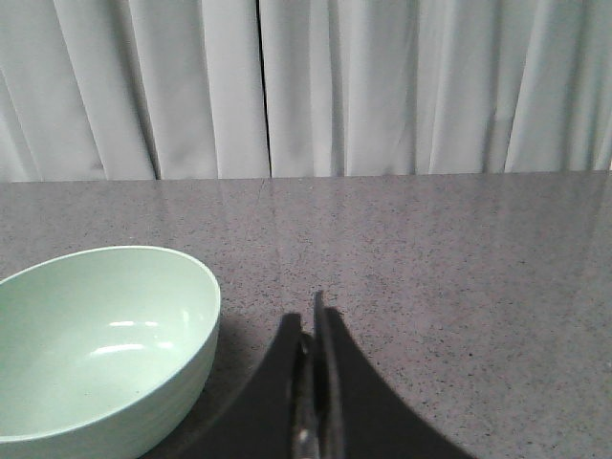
Input: What left-right shift would put the TCP in line with the pale green bowl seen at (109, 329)? Use cm. Roughly is fine. Don't use digits.
Output: Left eighteen centimetres
Input: Tell me whether the jaws would still fall short of the pale green bowl once pushed 10 centimetres along their axis. Write 1 for yes and 0 for no.
Output: 1
